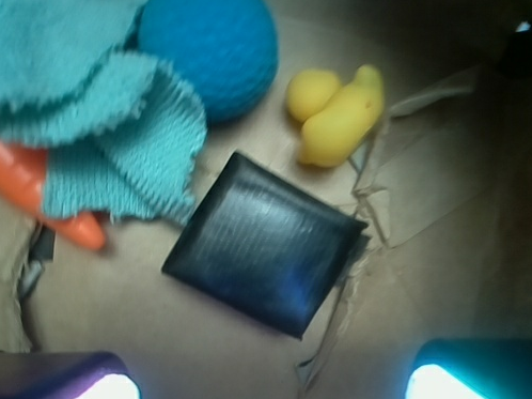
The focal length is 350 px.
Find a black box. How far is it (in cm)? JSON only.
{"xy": [266, 243], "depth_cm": 10.7}
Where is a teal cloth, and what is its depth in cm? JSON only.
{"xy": [90, 108], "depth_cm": 8.6}
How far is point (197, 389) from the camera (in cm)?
12.4
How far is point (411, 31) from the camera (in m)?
0.132
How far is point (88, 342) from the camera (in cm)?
11.8
